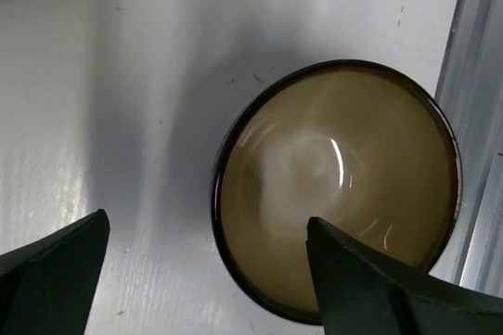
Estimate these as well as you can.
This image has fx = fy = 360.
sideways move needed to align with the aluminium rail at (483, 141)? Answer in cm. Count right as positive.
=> 16.8
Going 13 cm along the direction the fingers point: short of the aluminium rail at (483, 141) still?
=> No
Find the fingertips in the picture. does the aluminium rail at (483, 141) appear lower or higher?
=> Higher
